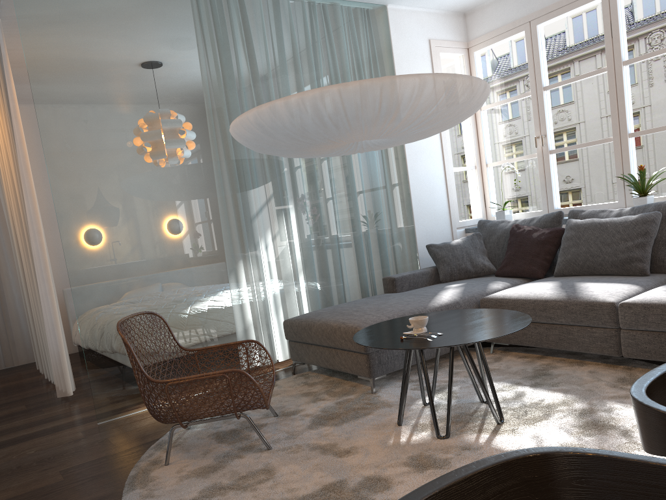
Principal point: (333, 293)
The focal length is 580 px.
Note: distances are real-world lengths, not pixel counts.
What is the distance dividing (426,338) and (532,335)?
1.30 m

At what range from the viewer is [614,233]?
148 inches

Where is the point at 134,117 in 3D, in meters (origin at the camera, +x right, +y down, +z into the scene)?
(-1.29, -1.14, 3.72)

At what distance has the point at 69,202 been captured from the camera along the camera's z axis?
3514 mm

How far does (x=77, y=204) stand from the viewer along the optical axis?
354cm

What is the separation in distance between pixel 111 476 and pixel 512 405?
1986mm

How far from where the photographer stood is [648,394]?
40.1 inches

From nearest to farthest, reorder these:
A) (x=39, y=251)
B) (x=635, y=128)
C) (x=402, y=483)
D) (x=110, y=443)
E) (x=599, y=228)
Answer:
(x=402, y=483) → (x=110, y=443) → (x=599, y=228) → (x=39, y=251) → (x=635, y=128)

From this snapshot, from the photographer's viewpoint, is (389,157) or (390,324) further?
(389,157)

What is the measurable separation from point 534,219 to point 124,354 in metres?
3.19

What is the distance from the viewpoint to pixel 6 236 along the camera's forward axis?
592cm

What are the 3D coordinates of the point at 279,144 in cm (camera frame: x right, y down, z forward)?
(-28, -78, 304)

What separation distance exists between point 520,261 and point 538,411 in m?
1.79

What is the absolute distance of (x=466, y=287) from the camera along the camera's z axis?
165 inches

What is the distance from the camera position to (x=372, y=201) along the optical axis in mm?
4829

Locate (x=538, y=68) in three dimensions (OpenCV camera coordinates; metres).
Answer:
(1.74, -1.90, 4.87)

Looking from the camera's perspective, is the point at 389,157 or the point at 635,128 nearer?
the point at 389,157

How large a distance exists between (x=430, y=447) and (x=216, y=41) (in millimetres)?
3125

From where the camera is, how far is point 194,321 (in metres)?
3.98

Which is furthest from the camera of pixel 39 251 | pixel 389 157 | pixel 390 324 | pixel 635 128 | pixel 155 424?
pixel 635 128

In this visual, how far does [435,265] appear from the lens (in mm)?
5247

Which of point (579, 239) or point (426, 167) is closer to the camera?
point (579, 239)

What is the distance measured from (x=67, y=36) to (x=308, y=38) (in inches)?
69.4
